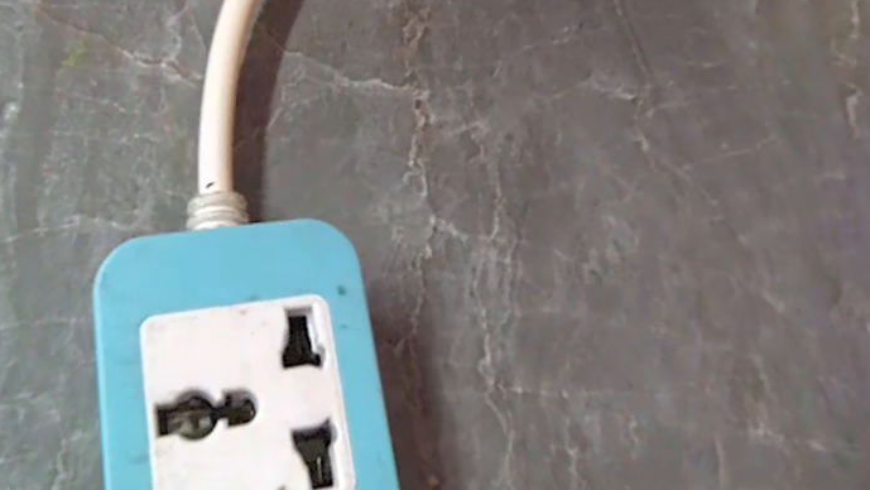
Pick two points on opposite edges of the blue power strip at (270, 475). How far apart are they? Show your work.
Actual span ≈ 4.8 cm
Edge pixels: (106, 489), (394, 465)
Apparent span = √((394 - 106)² + (489 - 465)²) = 289 px
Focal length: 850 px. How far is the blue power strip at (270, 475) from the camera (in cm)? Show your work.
Depth = focal length · actual span / apparent span = 850 · 4.8 / 289 = 14.1 cm
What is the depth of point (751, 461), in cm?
19.6
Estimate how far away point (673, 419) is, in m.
0.20
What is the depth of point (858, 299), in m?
0.22
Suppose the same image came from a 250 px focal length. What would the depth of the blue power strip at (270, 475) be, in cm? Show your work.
Depth = focal length · actual span / apparent span = 250 · 4.8 / 289 = 4.2 cm
